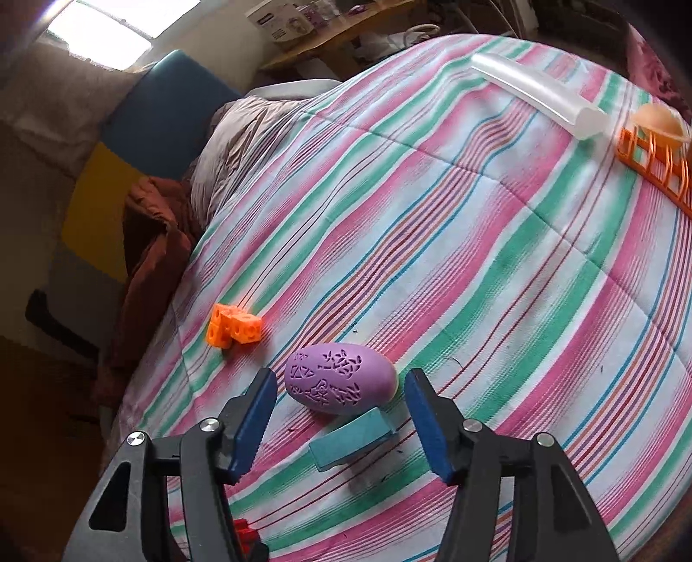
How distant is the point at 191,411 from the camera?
0.805 feet

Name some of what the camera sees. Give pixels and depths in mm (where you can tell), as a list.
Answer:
- orange basket (657, 169)
- teal block (353, 438): 123 mm
- clear tube (540, 101)

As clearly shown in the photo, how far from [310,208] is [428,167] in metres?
0.115

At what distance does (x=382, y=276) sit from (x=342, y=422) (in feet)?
0.328

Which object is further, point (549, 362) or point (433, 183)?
point (433, 183)

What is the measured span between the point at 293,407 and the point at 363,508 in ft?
0.292

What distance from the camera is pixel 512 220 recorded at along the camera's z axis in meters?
0.135

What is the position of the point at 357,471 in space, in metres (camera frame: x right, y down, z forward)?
(0.011, 0.106, 0.141)

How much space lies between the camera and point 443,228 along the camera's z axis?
0.539ft

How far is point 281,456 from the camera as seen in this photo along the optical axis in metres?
0.173

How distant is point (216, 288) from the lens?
28.3 cm

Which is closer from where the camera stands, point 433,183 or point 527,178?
point 527,178

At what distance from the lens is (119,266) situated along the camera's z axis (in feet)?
2.244

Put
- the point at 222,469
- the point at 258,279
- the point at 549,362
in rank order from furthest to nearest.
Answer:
the point at 258,279 → the point at 549,362 → the point at 222,469

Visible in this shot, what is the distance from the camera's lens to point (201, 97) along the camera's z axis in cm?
54.3

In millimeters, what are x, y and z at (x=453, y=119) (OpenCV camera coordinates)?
(103, -164, 183)

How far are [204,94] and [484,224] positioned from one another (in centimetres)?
86.2

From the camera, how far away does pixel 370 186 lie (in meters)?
0.210
